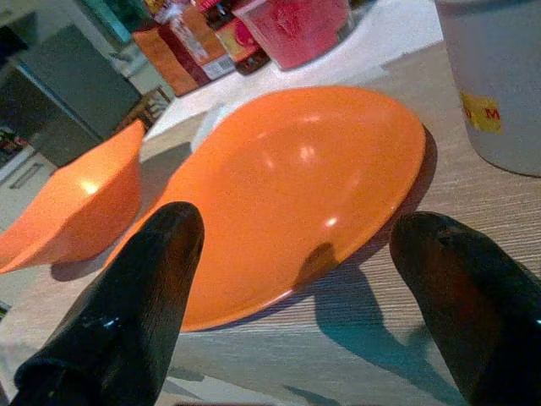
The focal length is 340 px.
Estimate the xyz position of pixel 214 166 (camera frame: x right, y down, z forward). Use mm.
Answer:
(-43, -25, 271)

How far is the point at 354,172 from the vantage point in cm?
17.7

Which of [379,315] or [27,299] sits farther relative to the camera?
[27,299]

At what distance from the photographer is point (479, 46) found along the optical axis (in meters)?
0.104

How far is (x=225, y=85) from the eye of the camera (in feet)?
1.582

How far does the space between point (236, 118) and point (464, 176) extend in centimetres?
20.3

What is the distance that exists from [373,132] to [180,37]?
1.348 feet

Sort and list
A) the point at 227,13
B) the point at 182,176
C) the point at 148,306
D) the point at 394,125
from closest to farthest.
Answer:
the point at 148,306
the point at 394,125
the point at 182,176
the point at 227,13

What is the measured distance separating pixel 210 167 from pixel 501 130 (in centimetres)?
20.2

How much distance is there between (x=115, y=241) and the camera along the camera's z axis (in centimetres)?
31.7

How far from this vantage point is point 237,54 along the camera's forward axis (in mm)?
438

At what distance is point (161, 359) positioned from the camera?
7.0cm

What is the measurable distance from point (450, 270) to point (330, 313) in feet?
0.232

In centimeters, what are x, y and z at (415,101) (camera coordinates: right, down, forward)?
(8.5, -5.5, 19.7)

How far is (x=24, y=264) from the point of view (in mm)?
265

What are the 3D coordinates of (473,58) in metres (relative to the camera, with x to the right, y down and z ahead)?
(0.066, -0.044, 0.109)

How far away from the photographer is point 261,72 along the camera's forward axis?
435 millimetres

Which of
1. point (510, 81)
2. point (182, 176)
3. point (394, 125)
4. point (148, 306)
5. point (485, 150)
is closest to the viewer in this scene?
point (148, 306)

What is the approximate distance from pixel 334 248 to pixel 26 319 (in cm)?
28.9

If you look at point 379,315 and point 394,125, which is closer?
point 379,315

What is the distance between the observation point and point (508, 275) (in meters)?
0.064

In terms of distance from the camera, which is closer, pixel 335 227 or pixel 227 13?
pixel 335 227

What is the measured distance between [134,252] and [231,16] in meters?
0.418
